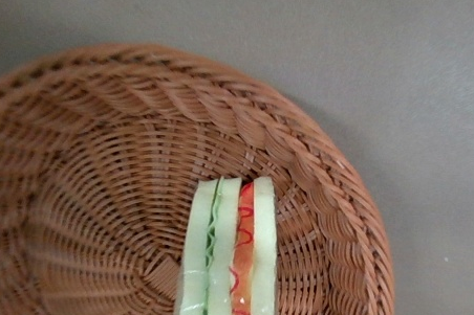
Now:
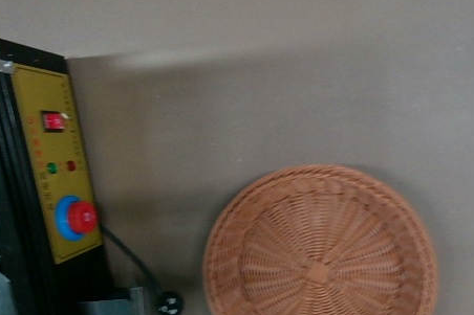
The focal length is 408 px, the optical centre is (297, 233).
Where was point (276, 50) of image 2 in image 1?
out of view
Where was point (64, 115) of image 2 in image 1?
out of view
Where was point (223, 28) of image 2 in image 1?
out of view
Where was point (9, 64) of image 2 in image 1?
out of view
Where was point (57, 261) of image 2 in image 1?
out of view
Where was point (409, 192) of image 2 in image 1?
[388, 196]
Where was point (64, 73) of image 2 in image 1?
out of view
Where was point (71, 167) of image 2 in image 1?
out of view
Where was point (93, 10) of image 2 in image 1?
out of view
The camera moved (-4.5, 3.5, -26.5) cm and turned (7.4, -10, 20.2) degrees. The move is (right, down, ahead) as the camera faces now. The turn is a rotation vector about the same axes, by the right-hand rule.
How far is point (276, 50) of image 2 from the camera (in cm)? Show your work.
Same point in image 1: out of view, so can't triangulate
Estimated depth ≈ 50.0 cm
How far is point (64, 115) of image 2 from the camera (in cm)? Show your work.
Same point in image 1: out of view, so can't triangulate
Estimated depth ≈ 50.9 cm
